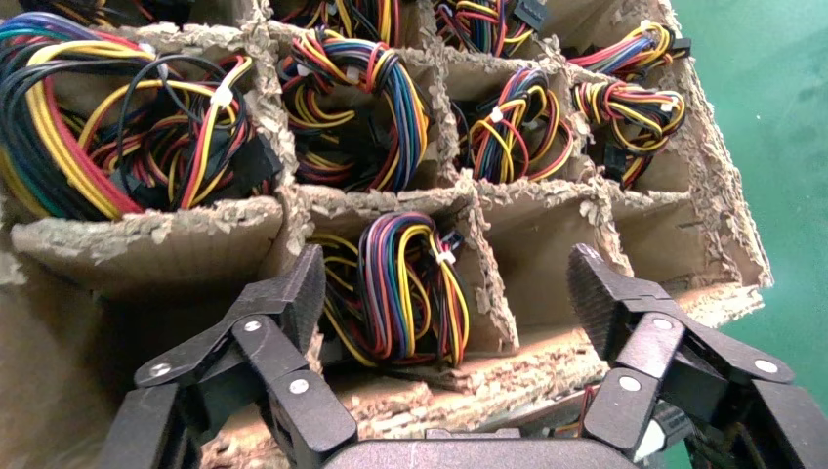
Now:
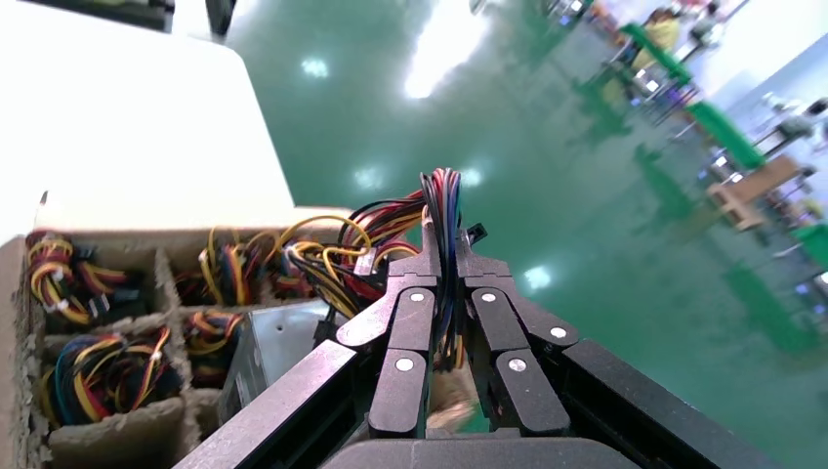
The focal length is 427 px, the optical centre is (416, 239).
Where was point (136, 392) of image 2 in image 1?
[190, 172]
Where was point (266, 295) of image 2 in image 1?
[427, 35]
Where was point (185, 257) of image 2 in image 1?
out of view
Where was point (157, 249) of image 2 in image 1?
out of view
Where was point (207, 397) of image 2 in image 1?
[324, 203]
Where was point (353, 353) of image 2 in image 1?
on the gripper
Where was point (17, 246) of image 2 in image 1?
out of view
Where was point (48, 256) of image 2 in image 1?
out of view
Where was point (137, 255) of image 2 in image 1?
out of view
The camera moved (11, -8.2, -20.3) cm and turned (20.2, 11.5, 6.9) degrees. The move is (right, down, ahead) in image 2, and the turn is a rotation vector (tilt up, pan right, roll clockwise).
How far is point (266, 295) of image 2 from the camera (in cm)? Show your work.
Match in image 1: (427, 35)
Lens distortion: small
Without the rotation = (427, 35) rotated by (-20.2, -11.5, -6.9) degrees = (329, 202)
Shift in y = 202 - 295 = -93 px
Pixels from centre = 202 - 239 = -37 px
Depth = (focal length · move down - pixels from centre · move ahead) / shift = (427 · (-8.2) - (-37) · (-20.3)) / (-93) = (-3501.4 - 751.1) / (-93) = -4252.5 / (-93) = 45.7 cm
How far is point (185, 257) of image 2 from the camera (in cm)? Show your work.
Match in image 1: out of view, so can't triangulate
Depth by eye ≈ 43.0 cm
